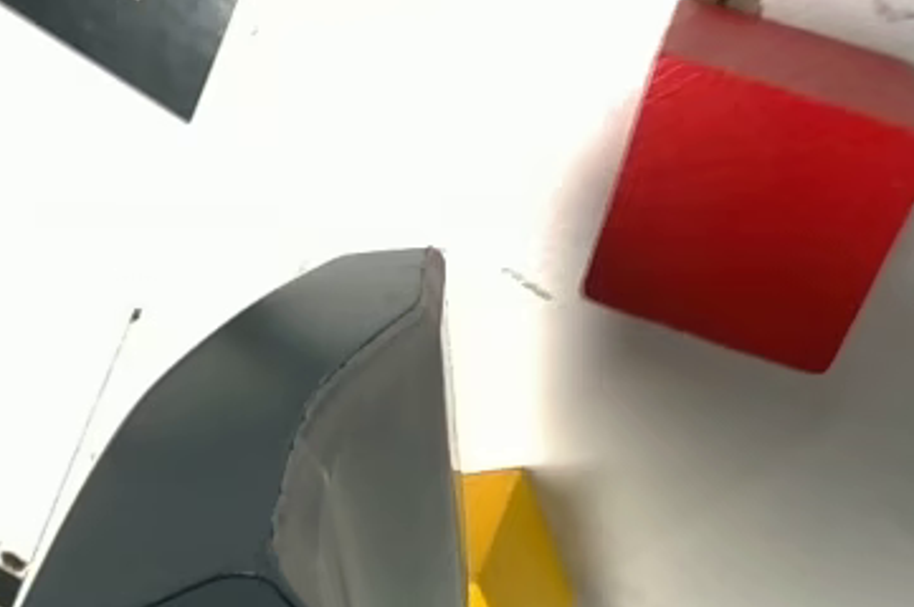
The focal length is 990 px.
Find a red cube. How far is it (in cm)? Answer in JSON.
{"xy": [781, 153], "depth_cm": 13.3}
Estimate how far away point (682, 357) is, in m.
0.199
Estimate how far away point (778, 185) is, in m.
0.135
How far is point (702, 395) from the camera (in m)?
0.202
